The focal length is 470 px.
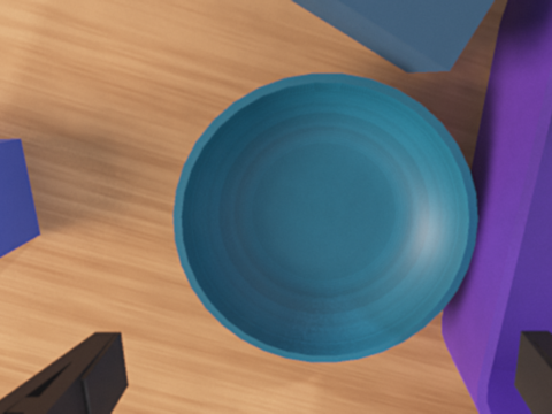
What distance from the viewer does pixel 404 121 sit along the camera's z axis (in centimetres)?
15.8

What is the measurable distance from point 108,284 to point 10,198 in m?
0.050

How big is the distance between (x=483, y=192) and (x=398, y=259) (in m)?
0.042

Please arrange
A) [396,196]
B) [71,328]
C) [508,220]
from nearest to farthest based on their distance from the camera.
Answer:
[508,220], [396,196], [71,328]

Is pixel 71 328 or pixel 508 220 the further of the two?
pixel 71 328

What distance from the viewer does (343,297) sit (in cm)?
18.8

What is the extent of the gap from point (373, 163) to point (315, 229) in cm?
3.4

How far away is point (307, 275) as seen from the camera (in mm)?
190

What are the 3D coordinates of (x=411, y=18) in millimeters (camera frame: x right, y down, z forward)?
(34, -47, 113)

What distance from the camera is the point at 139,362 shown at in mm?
211

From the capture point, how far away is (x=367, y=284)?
0.612 feet

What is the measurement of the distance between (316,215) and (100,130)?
90 mm

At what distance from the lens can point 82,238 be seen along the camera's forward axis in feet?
0.647

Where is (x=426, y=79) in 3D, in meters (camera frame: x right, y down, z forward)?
(0.056, -0.047, 0.170)

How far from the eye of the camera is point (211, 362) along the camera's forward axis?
0.209 m

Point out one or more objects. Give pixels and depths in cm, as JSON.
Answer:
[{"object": "bowl", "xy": [324, 217], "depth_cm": 18.3}]

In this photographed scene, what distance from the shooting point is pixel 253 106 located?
156 mm
